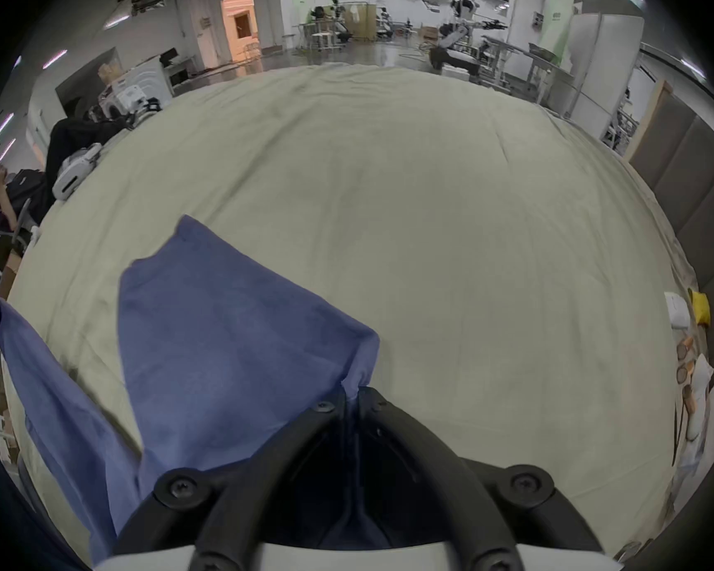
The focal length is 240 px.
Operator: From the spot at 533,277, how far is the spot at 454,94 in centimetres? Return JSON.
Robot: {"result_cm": 41.2}
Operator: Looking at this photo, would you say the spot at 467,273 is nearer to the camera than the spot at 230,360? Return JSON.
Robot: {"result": false}
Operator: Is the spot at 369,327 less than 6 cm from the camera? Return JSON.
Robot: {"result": false}
